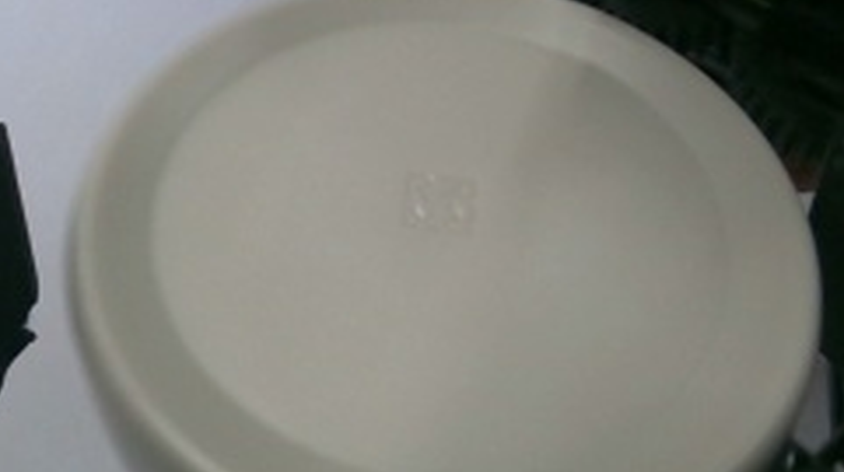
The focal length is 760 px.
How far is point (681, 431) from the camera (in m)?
0.078
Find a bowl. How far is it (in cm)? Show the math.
Pixel: (446, 281)
Edges: (75, 311), (817, 311)
Size in pixels = 817 - 75 = 742 px
Real size ≈ 7.1 cm
Depth = focal length × real size / size in pixels = 760 × 7.1 / 742 = 7.3 cm
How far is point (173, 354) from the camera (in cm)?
7.2
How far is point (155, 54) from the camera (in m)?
0.332
